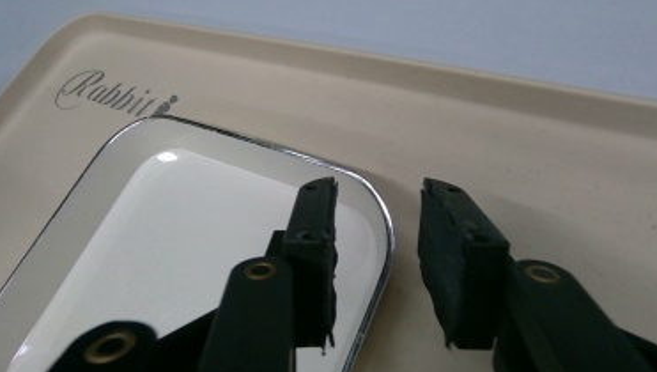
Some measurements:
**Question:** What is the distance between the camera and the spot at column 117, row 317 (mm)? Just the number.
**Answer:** 167

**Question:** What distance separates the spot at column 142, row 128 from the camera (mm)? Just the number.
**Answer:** 205

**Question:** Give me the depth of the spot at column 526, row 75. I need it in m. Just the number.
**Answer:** 0.152

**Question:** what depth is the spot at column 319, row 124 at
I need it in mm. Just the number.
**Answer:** 172

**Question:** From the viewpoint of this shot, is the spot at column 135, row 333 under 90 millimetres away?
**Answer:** Yep

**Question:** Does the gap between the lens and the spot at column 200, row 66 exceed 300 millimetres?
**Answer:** Nope

